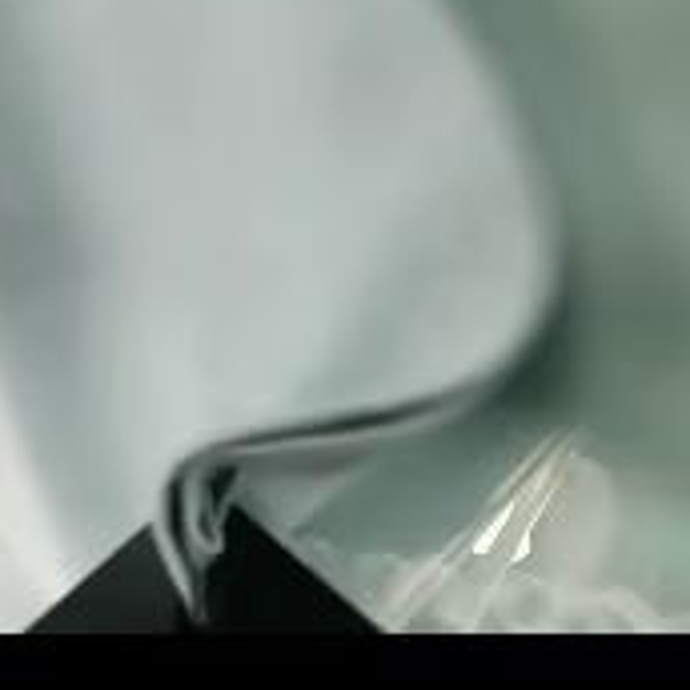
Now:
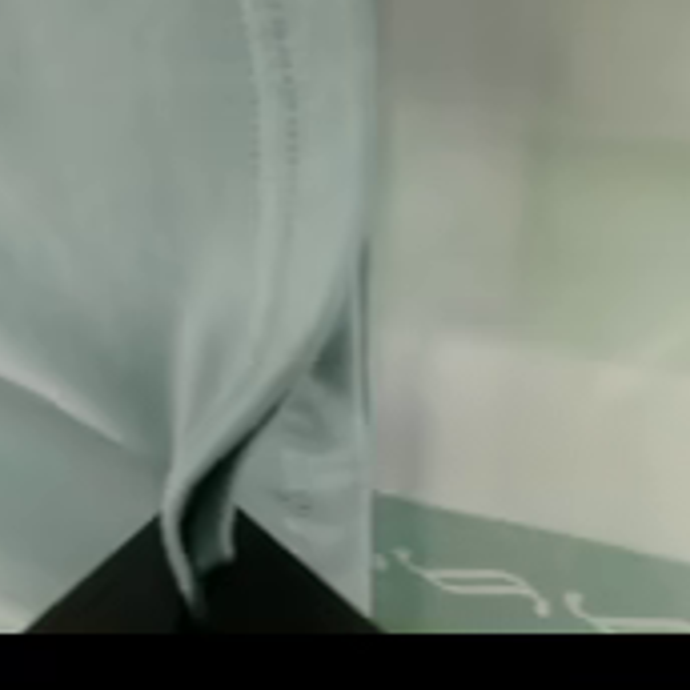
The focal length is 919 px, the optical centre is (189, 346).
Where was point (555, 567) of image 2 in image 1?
out of view
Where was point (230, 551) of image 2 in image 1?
on the gripper
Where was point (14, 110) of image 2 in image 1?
out of view
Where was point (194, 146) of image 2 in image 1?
out of view
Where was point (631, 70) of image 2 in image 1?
out of view
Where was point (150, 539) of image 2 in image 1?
on the gripper
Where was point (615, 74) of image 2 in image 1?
out of view
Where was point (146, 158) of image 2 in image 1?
out of view
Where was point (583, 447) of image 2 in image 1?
out of view
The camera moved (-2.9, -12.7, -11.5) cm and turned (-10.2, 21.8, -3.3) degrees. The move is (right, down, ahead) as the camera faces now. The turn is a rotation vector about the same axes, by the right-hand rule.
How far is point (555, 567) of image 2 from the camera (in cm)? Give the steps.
In image 1: out of view, so can't triangulate
Estimated depth ≈ 19.7 cm
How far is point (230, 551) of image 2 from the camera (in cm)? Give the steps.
In image 1: it moves with the camera, so can't triangulate
Estimated depth ≈ 16.5 cm
